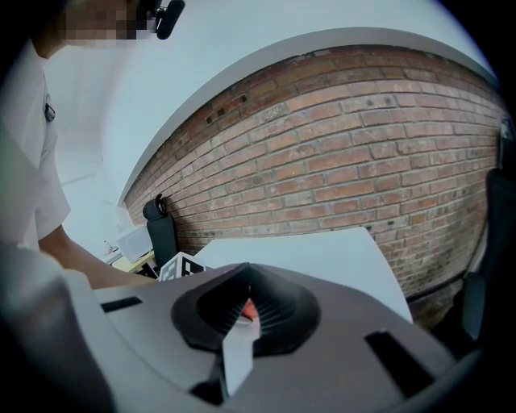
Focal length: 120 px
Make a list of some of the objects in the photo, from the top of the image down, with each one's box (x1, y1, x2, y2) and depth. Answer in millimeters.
- black office chair: [143, 194, 179, 269]; 726 mm
- white box: [158, 252, 207, 282]; 169 mm

